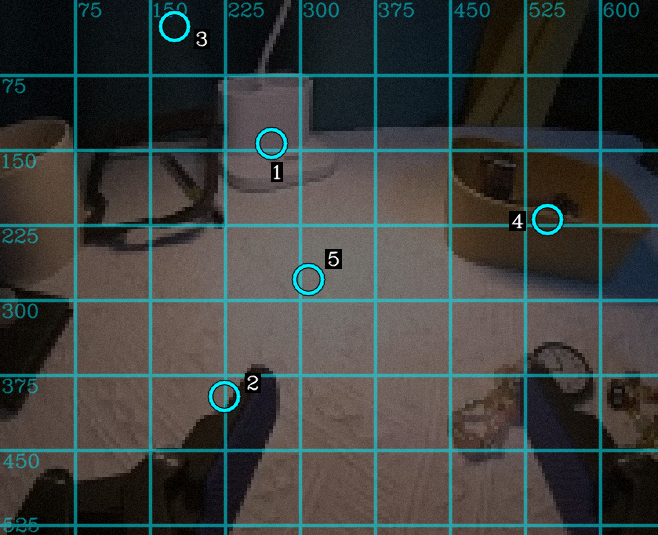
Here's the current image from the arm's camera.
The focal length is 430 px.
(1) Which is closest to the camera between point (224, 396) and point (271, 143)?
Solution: Point (224, 396).
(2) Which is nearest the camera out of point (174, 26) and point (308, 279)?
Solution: Point (308, 279).
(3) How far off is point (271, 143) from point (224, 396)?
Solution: 9.7in.
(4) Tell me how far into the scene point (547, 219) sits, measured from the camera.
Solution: 9.9in.
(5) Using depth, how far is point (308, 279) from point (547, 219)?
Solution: 6.4in.
